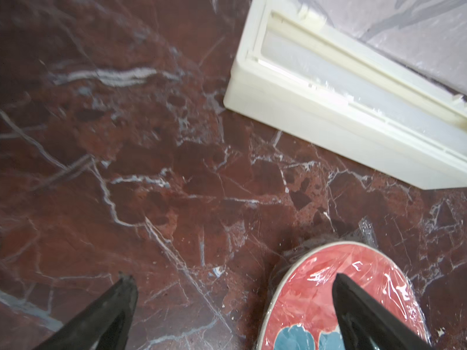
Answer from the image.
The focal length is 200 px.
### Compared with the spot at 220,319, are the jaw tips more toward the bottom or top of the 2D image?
The jaw tips are closer to the top edge than the spot at 220,319.

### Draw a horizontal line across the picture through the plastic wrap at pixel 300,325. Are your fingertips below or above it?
In the picture, the fingertips are above the plastic wrap at pixel 300,325.

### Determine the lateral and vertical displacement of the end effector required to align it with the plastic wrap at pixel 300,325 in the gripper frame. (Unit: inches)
It's 2.8 inches to the right and 5.6 inches down.

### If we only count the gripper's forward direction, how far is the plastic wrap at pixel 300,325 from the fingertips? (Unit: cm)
It's 5.6 centimetres.

